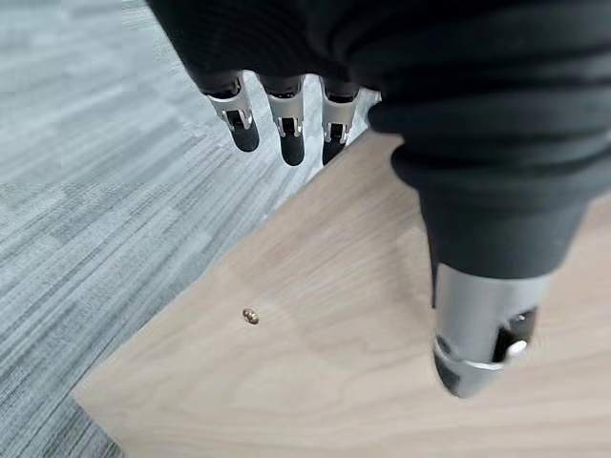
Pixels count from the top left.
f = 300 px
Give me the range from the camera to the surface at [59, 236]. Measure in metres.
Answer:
approx. 0.660 metres
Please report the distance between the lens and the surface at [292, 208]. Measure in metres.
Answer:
approx. 0.105 metres
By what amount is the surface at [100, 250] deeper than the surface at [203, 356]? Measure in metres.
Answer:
approx. 0.482 metres
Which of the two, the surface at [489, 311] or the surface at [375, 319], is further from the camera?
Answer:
the surface at [375, 319]
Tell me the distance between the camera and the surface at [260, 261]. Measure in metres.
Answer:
approx. 0.127 metres
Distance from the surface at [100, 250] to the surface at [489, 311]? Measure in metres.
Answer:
approx. 0.821 metres
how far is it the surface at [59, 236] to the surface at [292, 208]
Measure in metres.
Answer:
approx. 0.778 metres
